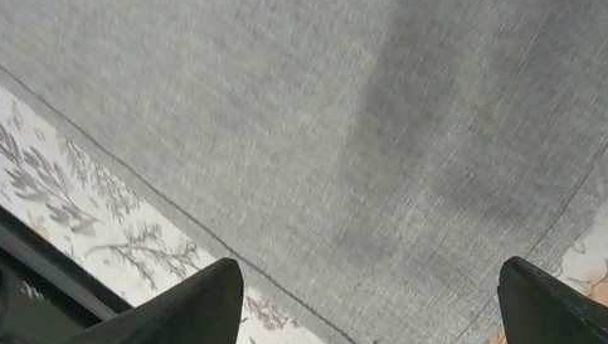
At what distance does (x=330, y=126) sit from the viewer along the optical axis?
0.707 feet

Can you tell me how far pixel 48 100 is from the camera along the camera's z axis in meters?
0.298

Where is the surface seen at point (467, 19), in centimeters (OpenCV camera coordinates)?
(5.5, -5.1, 17.9)

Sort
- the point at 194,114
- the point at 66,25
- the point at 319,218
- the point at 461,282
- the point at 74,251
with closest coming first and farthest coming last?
the point at 461,282, the point at 319,218, the point at 194,114, the point at 66,25, the point at 74,251

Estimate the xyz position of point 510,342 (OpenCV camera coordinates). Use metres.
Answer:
(0.052, 0.043, 0.130)

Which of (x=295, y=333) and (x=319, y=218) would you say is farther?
(x=295, y=333)

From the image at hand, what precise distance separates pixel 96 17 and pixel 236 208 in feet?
0.357

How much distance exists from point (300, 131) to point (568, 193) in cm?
10.5

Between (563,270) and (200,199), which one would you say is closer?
(563,270)

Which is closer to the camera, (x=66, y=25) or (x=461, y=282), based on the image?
(x=461, y=282)

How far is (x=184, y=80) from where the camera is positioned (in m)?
0.248

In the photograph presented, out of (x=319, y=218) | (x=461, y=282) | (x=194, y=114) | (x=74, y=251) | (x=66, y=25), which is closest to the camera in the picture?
(x=461, y=282)

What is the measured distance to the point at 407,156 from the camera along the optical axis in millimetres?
202

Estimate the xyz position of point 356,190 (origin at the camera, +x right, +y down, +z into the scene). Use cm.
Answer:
(2.2, 0.8, 21.7)

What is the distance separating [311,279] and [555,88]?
12.8 cm

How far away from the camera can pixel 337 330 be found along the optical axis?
0.239 metres

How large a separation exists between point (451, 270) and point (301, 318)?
78 millimetres

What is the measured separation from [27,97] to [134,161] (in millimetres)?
76

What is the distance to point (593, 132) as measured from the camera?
0.166 meters

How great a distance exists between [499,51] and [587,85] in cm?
3.0

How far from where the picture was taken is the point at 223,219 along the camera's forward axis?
0.257 metres

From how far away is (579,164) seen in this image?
170 mm

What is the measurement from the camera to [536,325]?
0.107 meters
